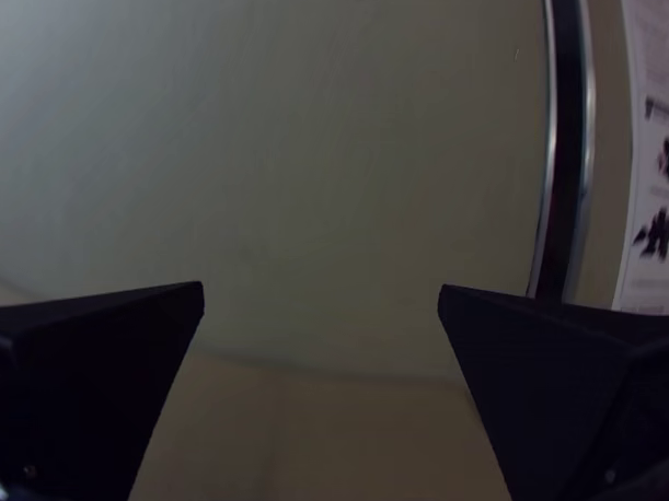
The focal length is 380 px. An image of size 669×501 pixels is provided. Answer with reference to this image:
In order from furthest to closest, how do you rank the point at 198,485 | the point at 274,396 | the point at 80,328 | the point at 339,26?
the point at 339,26 → the point at 274,396 → the point at 198,485 → the point at 80,328

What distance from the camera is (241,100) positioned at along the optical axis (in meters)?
0.569

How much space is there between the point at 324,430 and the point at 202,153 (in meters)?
0.463

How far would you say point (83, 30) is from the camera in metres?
0.543

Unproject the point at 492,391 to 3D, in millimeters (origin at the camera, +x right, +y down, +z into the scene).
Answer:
(37, 35, 81)

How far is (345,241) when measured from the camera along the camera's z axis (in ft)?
1.962

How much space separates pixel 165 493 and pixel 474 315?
0.348m

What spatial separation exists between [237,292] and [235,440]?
269 mm

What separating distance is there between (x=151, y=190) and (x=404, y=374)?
538 mm

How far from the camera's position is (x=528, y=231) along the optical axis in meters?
0.598

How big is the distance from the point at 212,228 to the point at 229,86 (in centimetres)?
23.8

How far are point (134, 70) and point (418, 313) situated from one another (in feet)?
2.183

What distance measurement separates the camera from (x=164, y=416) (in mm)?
402

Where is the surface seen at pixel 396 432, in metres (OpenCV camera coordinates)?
(0.084, 0.248, 0.462)

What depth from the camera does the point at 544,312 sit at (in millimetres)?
66

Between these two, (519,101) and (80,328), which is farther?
(519,101)

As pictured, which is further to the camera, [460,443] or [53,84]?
[53,84]

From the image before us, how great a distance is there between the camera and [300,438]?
428mm

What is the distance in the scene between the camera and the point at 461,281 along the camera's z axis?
1.992 ft

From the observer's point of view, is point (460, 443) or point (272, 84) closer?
point (460, 443)

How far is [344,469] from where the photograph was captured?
37.5 cm

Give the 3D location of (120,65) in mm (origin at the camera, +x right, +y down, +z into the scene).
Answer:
(-401, -335, 557)

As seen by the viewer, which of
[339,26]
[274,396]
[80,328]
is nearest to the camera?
[80,328]
